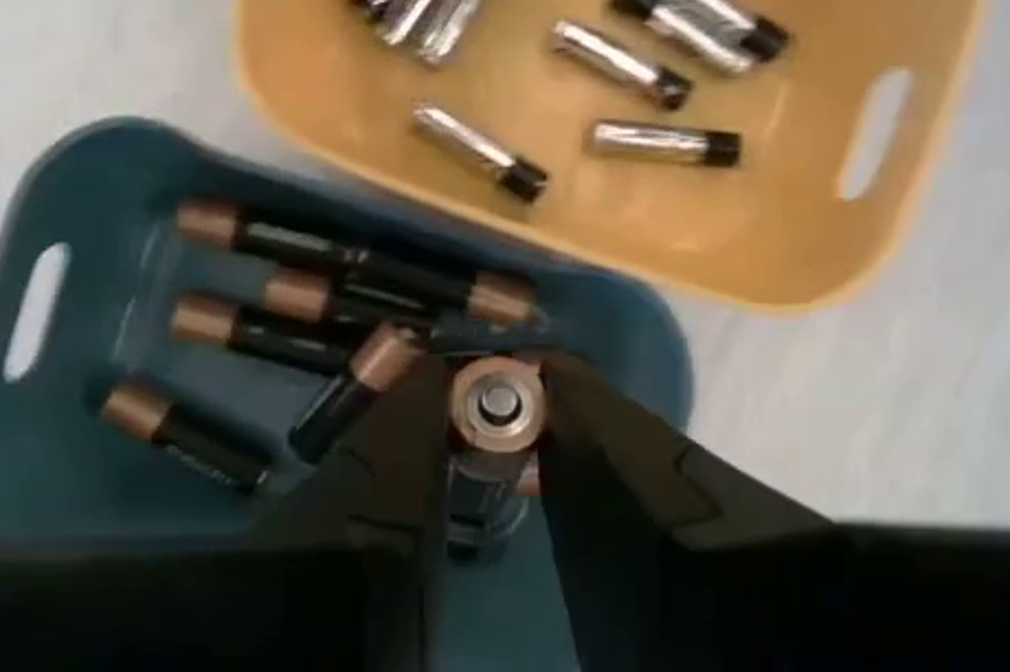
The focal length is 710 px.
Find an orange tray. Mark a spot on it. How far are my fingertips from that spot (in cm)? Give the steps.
Where the fingertips would meet: pixel (490, 395), depth ≈ 10.9 cm
Orange tray: pixel (918, 126), depth ≈ 15.9 cm
Ahead = object depth - fingertip depth = 15.9 - 10.9 = 5.0 cm
Right of the fingertips ≈ 10.2 cm
Down from the fingertips ≈ -5.2 cm
Straight-line distance = √(ahead² + right² + down²) = √(5.0² + 10.2² + (-5.2)²) = 12.5 cm
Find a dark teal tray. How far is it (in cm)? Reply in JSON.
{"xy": [53, 255], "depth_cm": 17.7}
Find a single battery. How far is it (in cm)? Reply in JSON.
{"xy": [495, 409], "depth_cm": 9.4}
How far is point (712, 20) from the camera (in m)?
0.201
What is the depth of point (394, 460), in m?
0.071
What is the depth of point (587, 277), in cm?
17.0
